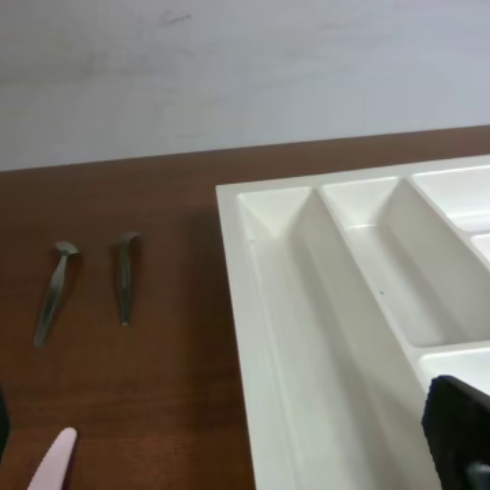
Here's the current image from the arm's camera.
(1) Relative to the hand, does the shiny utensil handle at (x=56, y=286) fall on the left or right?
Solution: left
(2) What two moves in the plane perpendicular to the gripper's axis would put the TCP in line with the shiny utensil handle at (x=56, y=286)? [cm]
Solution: left 14.6 cm and down 13.4 cm
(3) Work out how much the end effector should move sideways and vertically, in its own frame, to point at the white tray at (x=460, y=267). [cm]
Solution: right 17.6 cm and down 8.3 cm
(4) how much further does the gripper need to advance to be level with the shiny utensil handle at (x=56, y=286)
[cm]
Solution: about 26.8 cm
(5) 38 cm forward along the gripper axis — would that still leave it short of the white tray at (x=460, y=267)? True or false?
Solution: false
